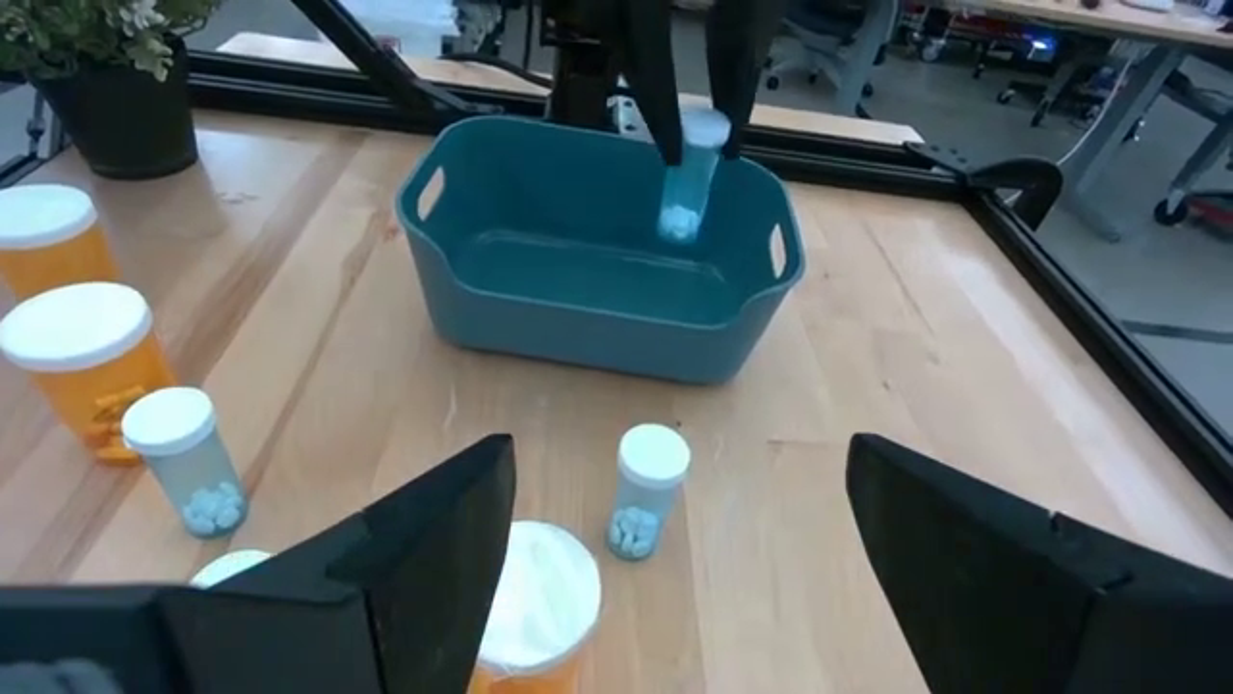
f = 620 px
If the length of the teal bin @ (559, 282) is found by multiplying the length of the small bottle @ (652, 444) by some factor, would a factor smaller than 1 be wrong? Return JSON.

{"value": "yes"}

If the small bottle @ (652, 444) were set centered on the teal bin @ (559, 282), would some of the teal bin @ (559, 282) still show around it when seen from above? Return JSON.

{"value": "yes"}

